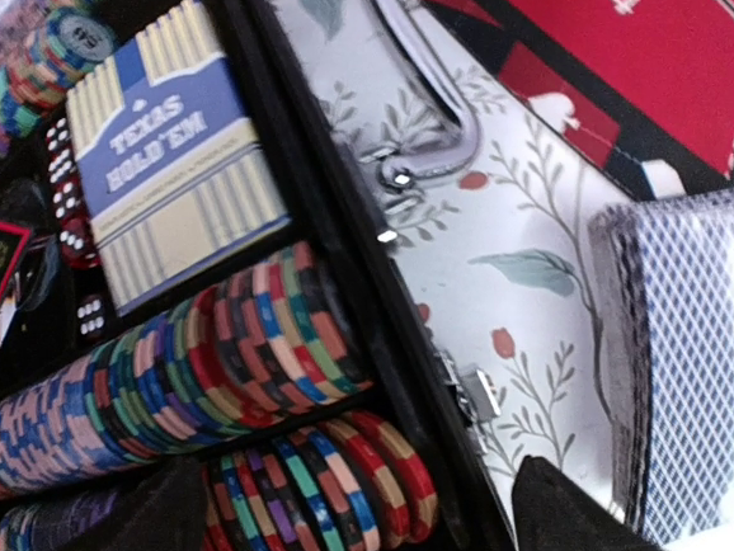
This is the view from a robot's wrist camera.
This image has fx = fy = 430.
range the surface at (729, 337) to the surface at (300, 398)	10.2 cm
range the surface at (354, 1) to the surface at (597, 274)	12.4 cm
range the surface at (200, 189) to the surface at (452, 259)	7.6 cm
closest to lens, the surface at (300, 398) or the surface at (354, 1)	the surface at (300, 398)
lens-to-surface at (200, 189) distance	11.5 cm
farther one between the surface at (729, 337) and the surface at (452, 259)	the surface at (452, 259)
